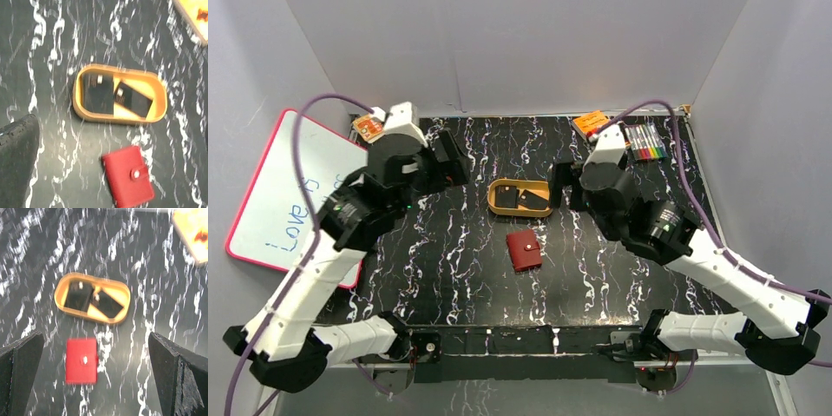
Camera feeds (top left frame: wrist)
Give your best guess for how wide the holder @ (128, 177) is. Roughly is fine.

8 cm.

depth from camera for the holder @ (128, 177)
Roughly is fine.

53 cm.

